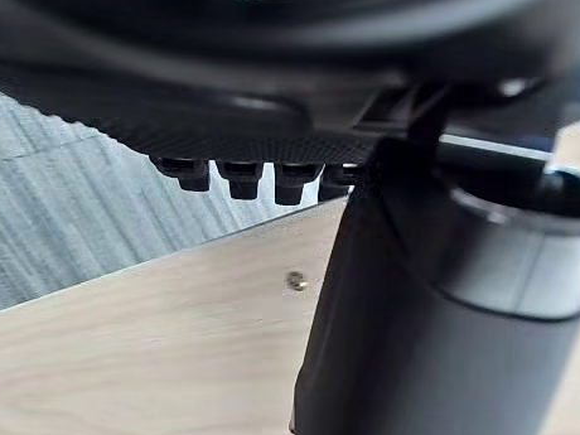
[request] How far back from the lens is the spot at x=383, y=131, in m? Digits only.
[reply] 0.056
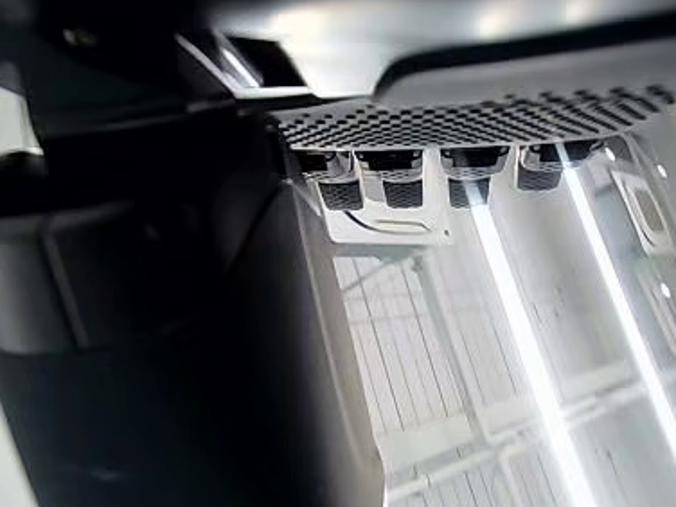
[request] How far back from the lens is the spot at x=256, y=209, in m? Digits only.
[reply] 0.059
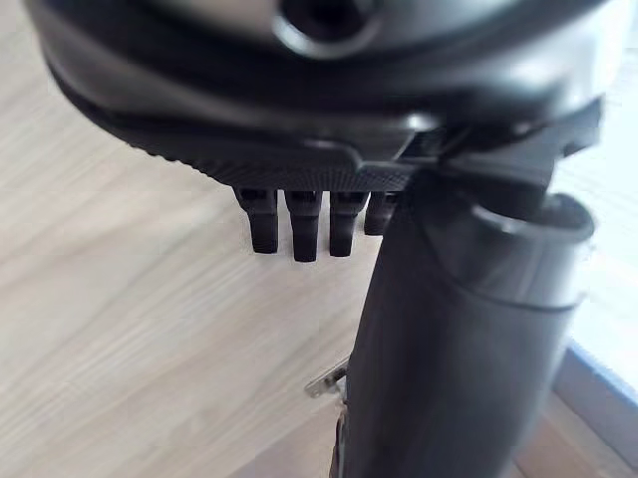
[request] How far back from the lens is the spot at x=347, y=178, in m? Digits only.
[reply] 0.068
